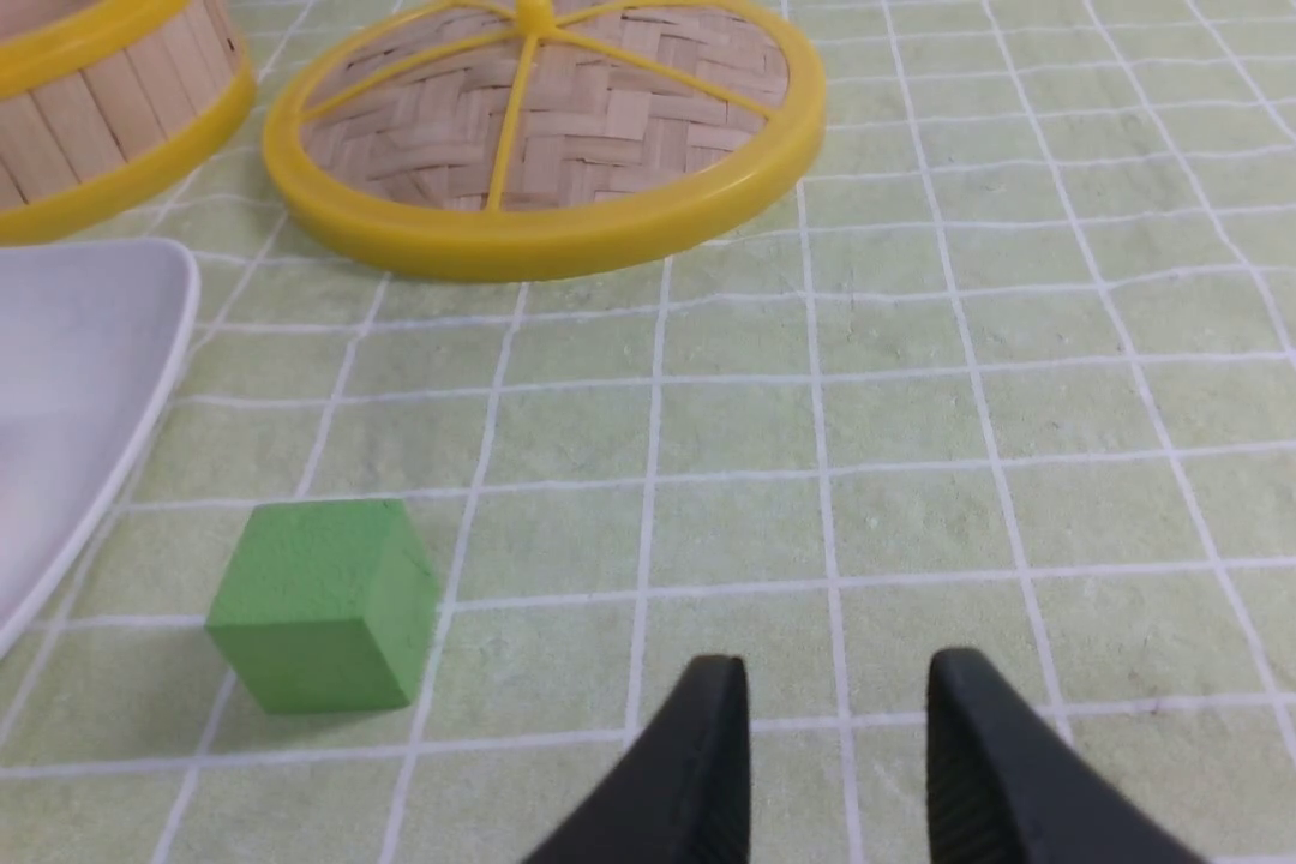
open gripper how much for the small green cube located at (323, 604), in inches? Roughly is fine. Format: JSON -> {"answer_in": 2}
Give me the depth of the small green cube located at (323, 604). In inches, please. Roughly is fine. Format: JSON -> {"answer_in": 9}
